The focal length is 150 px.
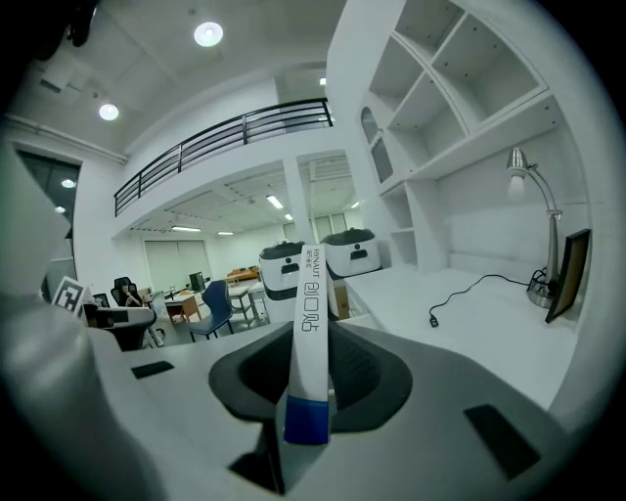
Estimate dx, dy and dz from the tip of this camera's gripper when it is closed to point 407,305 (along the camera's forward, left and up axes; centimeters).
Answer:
(34.3, -34.5, -14.6)

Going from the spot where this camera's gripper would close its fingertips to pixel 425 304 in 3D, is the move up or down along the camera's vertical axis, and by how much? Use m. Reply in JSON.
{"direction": "down", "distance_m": 0.138}

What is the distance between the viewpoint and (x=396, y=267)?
90.2cm

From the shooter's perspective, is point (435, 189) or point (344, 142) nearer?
point (435, 189)

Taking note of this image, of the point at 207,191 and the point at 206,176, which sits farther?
the point at 207,191

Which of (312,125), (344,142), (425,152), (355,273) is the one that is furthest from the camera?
(312,125)

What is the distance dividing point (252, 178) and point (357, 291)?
2.975 m

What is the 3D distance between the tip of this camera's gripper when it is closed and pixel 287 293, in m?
1.266

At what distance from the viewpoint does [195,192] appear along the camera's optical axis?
2149mm

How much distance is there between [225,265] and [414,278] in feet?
20.521

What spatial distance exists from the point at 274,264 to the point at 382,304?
990 mm

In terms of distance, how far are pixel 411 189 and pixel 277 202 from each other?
3.380 meters

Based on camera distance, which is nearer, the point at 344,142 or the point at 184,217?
the point at 344,142

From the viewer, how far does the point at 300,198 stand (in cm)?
203.2

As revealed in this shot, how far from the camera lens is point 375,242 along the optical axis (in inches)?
52.35

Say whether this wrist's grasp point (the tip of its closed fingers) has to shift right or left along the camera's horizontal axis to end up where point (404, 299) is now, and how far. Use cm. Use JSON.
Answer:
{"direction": "right", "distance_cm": 36.3}

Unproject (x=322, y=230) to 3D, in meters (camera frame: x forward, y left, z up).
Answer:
(5.470, -0.397, 0.709)

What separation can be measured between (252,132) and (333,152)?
1476 mm

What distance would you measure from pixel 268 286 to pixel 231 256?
4.956 m

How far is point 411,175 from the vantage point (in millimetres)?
572

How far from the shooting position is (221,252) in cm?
540.9

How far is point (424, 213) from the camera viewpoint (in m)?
0.633

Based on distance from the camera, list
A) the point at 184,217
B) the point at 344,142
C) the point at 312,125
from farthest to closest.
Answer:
the point at 184,217 > the point at 312,125 > the point at 344,142

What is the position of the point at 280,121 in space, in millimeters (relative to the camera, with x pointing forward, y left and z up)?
(2076, 547, 2226)

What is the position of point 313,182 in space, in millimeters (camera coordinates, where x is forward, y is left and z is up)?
(3181, -42, 1519)

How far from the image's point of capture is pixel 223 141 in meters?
2.102

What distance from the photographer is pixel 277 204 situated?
3.704 m
